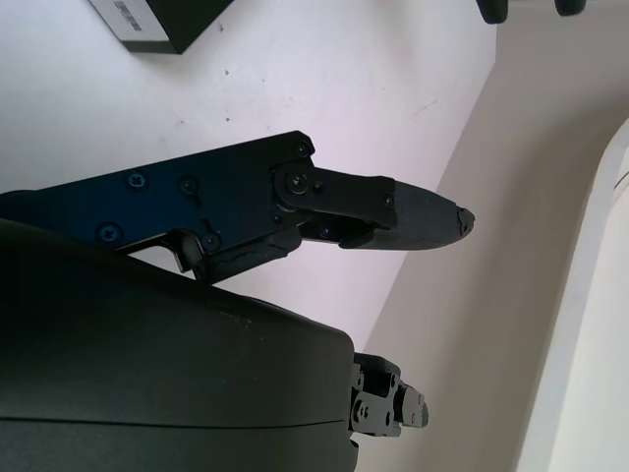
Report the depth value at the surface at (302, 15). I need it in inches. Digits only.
12
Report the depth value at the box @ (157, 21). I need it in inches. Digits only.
7
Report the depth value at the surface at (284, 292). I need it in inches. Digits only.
16
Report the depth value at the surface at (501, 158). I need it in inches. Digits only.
32
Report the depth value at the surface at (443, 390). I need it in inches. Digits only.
26
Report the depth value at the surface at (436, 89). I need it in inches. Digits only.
25
